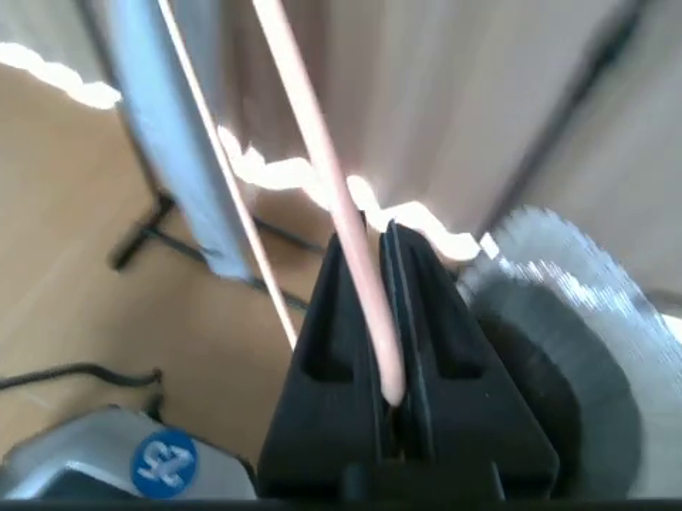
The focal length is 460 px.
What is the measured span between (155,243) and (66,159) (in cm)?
34.3

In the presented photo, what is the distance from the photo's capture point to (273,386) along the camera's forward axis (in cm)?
98.8

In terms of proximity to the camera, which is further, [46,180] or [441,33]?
[46,180]

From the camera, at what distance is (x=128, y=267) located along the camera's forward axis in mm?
1065

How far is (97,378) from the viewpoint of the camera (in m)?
0.96

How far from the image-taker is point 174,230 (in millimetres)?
1114

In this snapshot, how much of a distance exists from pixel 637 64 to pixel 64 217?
1217 millimetres

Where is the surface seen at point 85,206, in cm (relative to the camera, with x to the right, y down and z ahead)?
(-61.8, -11.9, 111.5)

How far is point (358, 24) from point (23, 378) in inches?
38.14

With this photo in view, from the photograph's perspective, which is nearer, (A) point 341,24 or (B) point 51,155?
(A) point 341,24

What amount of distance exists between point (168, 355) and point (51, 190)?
51.9 centimetres

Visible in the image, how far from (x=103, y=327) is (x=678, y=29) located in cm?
118.3

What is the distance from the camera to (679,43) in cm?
69.5

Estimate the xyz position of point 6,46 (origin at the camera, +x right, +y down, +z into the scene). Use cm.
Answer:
(-86.3, -54.1, 118.0)

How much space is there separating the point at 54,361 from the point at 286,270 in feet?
1.73

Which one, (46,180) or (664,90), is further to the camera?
(46,180)

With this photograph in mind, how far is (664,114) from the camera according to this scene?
0.81m

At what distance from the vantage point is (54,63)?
117.7 cm

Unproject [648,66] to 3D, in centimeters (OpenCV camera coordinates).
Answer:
(50.2, -31.0, 74.3)

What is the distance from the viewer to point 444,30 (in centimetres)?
79.3

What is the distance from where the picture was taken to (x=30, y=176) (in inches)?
44.62
